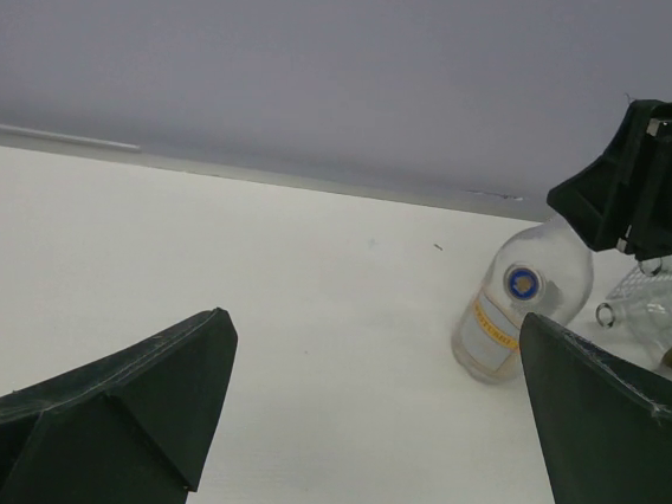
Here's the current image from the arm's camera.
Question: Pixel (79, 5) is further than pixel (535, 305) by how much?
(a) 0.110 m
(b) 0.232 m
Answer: a

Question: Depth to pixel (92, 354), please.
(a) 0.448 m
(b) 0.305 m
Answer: a

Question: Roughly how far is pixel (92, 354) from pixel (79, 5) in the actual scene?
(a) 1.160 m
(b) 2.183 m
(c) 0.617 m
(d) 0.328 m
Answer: d

